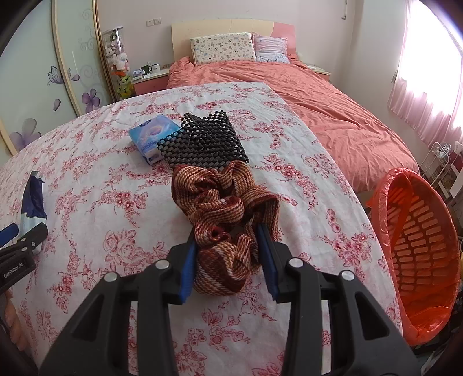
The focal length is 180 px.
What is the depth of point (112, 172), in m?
0.172
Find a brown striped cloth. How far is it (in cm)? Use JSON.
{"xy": [219, 202], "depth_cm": 10.5}
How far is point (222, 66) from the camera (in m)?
1.373
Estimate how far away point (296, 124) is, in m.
0.230
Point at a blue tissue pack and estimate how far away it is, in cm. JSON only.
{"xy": [148, 133], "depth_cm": 18.0}
